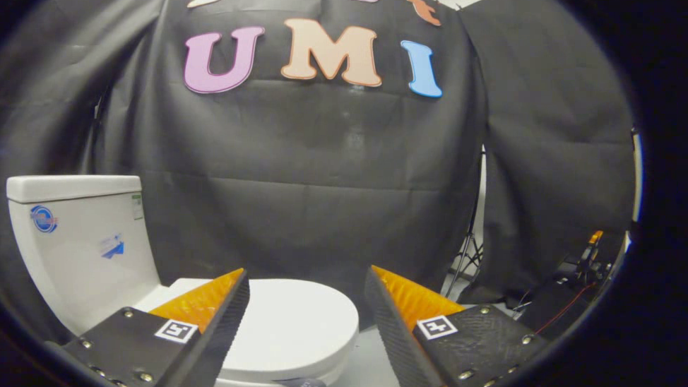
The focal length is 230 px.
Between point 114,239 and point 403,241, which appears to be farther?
point 403,241

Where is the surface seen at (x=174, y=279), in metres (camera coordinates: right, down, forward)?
(-0.618, 0.387, 0.644)

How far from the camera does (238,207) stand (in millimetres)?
669

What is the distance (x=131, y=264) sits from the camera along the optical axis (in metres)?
0.286

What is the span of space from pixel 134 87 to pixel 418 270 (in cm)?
135.4

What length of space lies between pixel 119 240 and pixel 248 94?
0.626 meters

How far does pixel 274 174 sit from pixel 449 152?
64.0 cm

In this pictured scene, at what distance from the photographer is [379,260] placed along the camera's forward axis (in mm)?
767

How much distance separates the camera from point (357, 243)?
74.3cm

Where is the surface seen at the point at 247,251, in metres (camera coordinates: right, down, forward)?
(-0.308, 0.220, 0.688)

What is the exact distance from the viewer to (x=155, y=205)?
60.9cm

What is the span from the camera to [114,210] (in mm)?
256

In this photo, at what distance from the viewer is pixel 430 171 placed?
2.585 ft

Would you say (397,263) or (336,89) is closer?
(336,89)

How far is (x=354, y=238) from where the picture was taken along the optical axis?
2.426 feet

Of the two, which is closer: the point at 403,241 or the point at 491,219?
the point at 403,241

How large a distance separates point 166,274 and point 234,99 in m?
0.784
